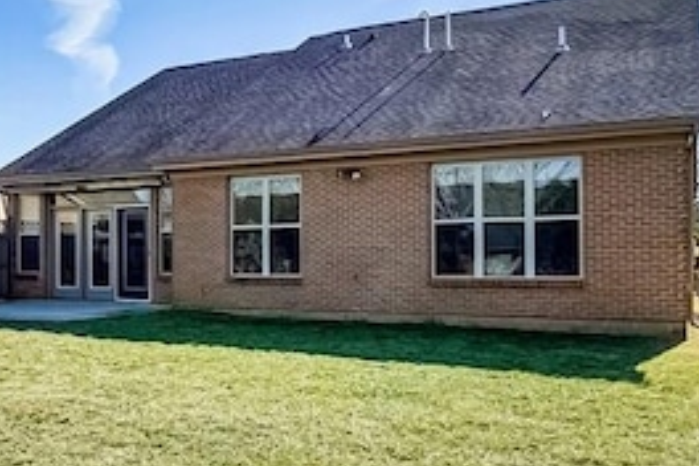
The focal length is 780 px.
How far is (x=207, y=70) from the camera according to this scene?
19.7 metres

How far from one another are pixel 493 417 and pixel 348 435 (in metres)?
1.40

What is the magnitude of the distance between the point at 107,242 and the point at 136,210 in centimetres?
113

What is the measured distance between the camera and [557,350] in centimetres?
1024

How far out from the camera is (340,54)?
59.0ft

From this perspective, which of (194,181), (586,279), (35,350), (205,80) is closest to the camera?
(35,350)

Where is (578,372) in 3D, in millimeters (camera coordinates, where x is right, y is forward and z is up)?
(2438, 8857, -1527)

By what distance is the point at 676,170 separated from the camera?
11.6 meters

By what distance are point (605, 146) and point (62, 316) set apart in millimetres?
9227

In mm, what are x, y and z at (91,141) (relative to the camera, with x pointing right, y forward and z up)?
(-5981, 17491, 2096)

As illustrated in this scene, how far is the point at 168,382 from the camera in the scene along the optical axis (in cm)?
765

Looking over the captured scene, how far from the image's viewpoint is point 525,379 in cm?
829

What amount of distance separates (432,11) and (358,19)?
2.68 metres

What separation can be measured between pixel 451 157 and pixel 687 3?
5747 mm

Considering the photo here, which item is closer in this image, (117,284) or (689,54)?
(689,54)

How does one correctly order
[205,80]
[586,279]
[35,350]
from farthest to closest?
1. [205,80]
2. [586,279]
3. [35,350]

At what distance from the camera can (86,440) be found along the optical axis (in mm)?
5536

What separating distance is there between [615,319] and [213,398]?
6978mm

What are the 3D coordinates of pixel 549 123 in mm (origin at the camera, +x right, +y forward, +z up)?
(2858, 12035, 1597)

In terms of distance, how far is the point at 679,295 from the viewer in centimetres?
1155

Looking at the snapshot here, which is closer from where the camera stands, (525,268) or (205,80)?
(525,268)

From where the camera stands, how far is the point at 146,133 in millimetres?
16892

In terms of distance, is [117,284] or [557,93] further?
[117,284]
